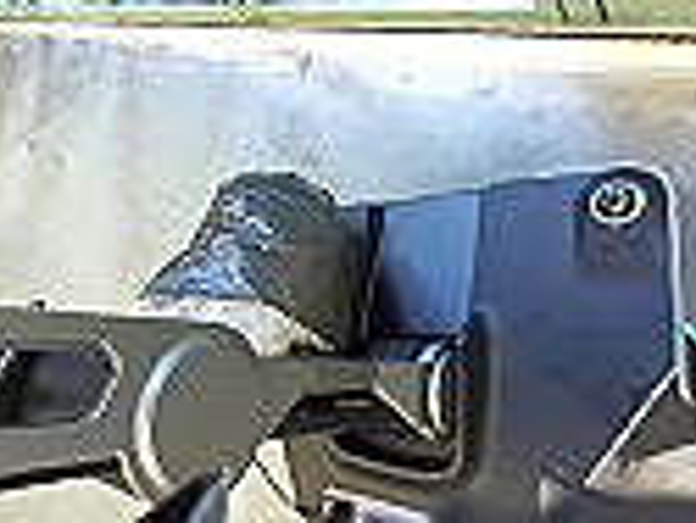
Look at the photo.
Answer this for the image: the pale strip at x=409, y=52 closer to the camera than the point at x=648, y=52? No
